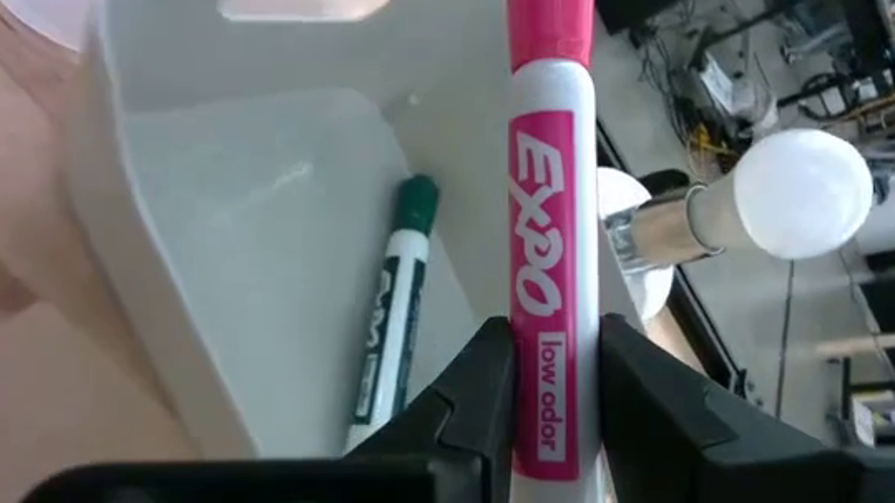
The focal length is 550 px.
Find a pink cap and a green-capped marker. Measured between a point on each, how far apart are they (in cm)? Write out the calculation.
Pink cap: at (550, 12), depth ≈ 9.8 cm
Green-capped marker: at (391, 317), depth ≈ 21.8 cm
Offset in the image plane ≈ 8.8 cm
Depth offset = 21.8 − 9.8 = 12.0 cm
Straight-line distance = √(offset in the image plane² + depth offset²) = √(8.8² + 12.0²) = 14.9 cm
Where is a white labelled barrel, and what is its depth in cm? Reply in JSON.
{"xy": [545, 332], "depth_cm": 9.3}
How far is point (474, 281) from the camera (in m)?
0.261
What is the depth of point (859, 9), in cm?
249.0
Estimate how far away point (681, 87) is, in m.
2.967
